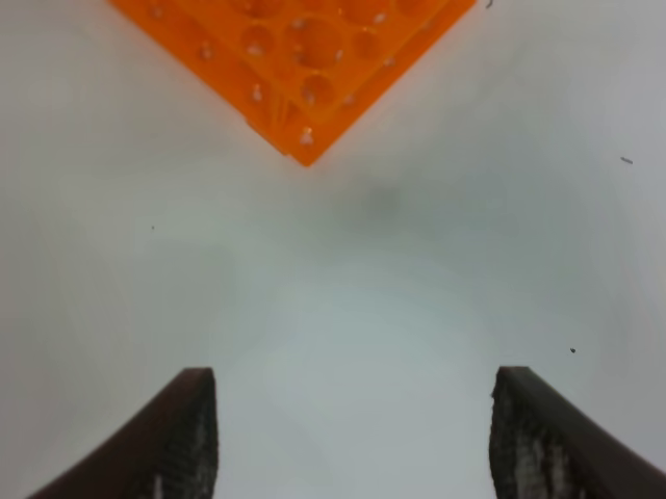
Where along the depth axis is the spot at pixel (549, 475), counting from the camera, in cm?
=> About 9.4cm.
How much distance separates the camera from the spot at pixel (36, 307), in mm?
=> About 292mm.
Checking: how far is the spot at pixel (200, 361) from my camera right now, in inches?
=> About 11.7in.
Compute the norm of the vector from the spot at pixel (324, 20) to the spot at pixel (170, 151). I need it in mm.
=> About 103mm.
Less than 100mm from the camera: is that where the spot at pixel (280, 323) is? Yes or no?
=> No.
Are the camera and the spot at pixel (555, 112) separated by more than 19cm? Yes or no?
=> Yes.
